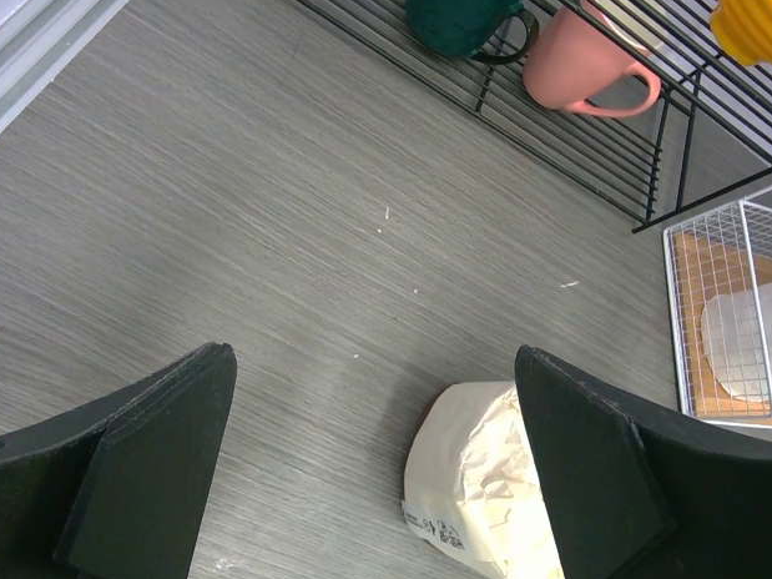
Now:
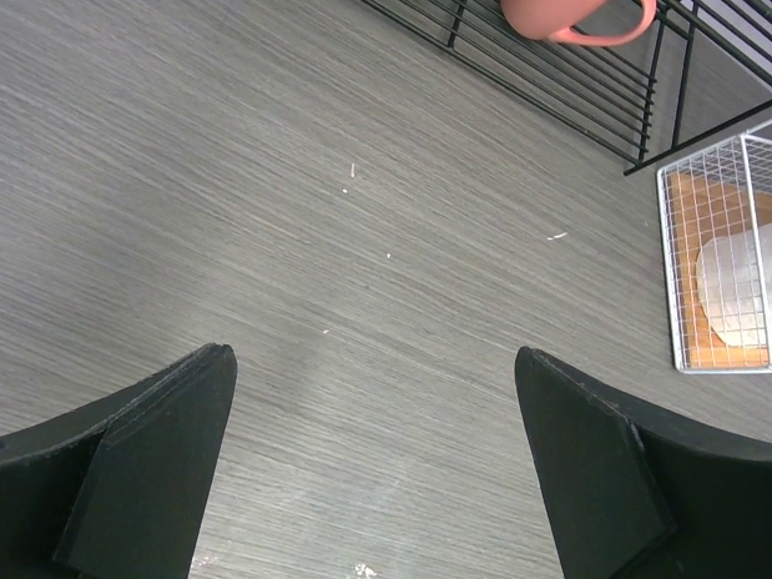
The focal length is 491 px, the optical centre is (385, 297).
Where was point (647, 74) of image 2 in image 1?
[654, 144]
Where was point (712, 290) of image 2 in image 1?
[716, 342]
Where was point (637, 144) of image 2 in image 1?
[645, 205]
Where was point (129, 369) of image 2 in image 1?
hidden
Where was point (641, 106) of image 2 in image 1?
[648, 172]
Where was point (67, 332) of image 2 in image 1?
[129, 338]
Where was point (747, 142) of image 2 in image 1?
[745, 208]
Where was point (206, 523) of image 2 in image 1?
[236, 527]
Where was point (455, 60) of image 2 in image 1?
[481, 123]
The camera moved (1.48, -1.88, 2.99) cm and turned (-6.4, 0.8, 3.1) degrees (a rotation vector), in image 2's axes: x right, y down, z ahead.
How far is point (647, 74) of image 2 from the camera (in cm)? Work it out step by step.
In image 1: (654, 144)
Lens distortion: small
Corrected for the turn = (654, 144) rotated by (6.4, -0.8, -3.1) degrees = (646, 68)
Shift in y = 68 − 74 = -6 px, too small to triangulate
Estimated depth ≈ 48.0 cm
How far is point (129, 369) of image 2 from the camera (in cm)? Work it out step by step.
In image 1: hidden, so can't triangulate
Estimated depth ≈ 27.6 cm
